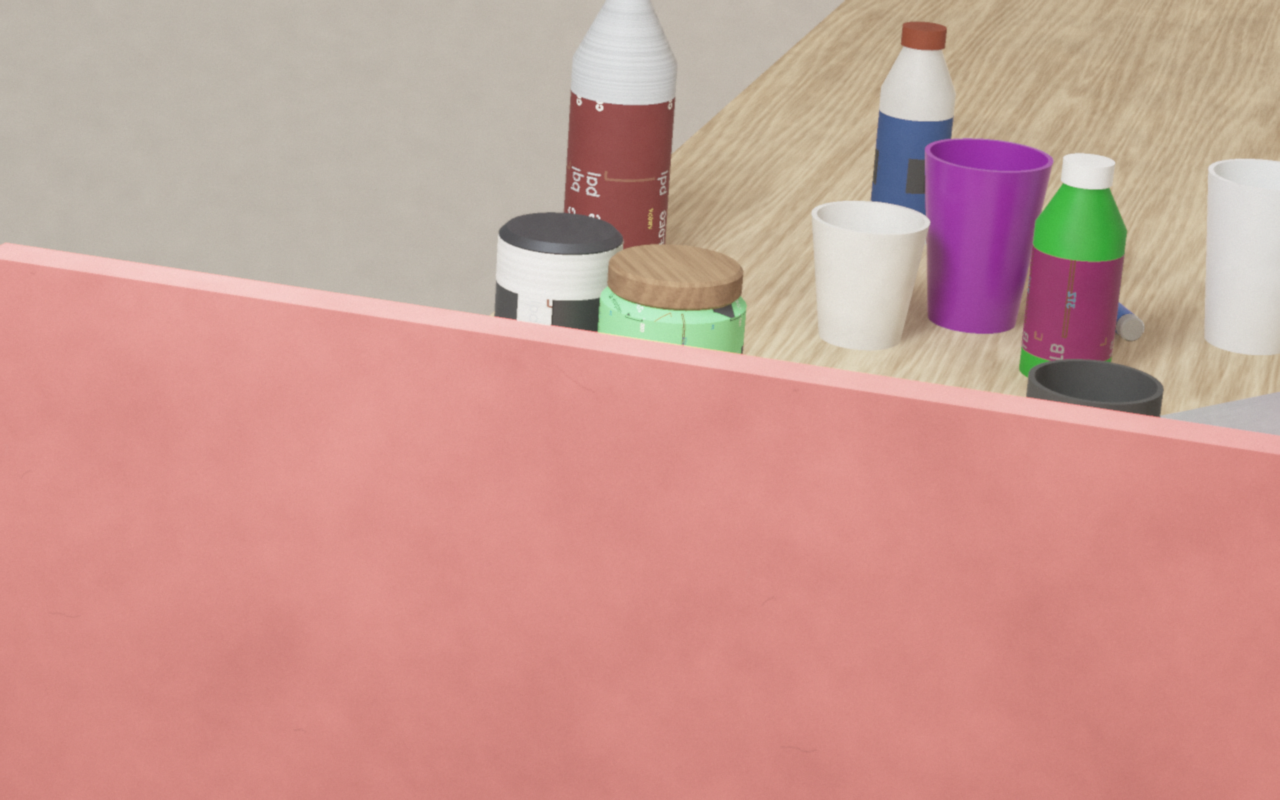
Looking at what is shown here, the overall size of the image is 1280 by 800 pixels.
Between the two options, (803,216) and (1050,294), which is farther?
(803,216)

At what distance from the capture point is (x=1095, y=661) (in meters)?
1.091

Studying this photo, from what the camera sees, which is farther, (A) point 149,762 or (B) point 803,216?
(B) point 803,216

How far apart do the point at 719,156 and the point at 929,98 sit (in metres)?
0.258

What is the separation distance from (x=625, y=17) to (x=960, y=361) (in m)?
0.297

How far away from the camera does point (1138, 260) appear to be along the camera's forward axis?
78.93 inches

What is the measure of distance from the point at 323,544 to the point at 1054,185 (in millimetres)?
1118

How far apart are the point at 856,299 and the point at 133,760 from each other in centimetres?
67.9

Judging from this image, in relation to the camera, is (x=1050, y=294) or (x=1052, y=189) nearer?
(x=1050, y=294)

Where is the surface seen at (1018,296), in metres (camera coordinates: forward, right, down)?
(1.835, 0.234, -0.064)

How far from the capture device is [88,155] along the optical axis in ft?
14.727

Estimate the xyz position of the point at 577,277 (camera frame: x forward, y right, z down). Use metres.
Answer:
(1.536, -0.032, -0.064)

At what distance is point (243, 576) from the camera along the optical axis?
1.179 metres

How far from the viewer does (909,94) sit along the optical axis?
197.2cm

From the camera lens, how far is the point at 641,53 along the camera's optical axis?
1.826 meters

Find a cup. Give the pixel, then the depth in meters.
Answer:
[865, 271], 1.762 meters

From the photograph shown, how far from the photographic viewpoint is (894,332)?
1.790m

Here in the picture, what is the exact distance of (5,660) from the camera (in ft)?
4.012
